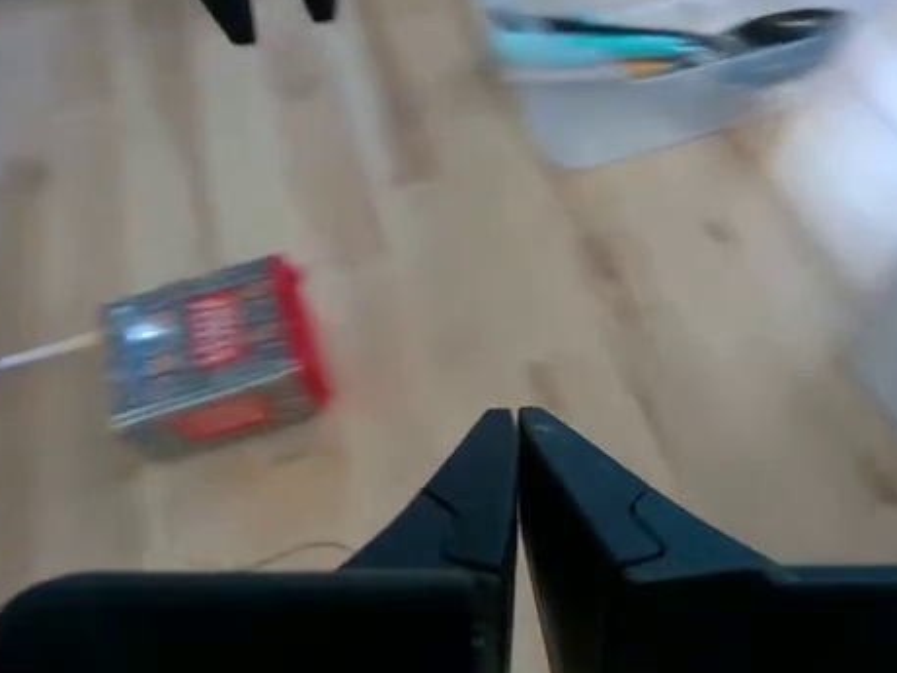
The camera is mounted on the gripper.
Would a 20 centimeters slot accommodate the patterned spice tin widthwise? Return a boolean. True
